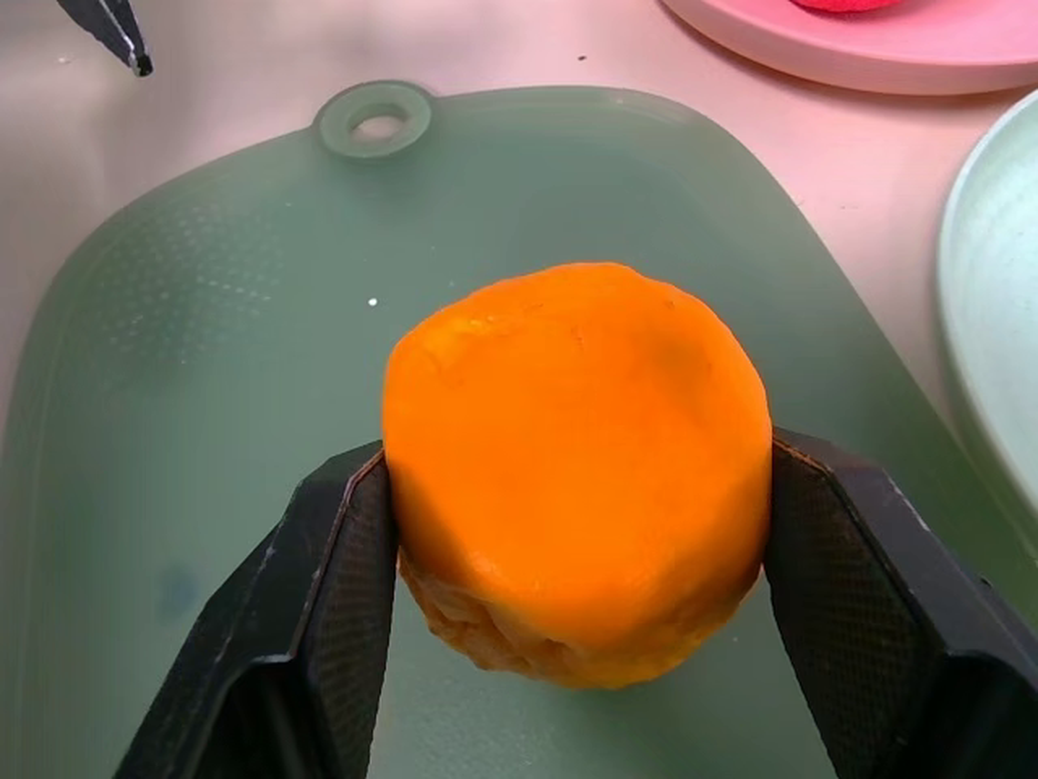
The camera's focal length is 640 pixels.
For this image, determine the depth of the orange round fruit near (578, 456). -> The camera is 8.0 centimeters from the orange round fruit near (578, 456).
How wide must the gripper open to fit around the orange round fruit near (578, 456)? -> roughly 5.0 centimeters
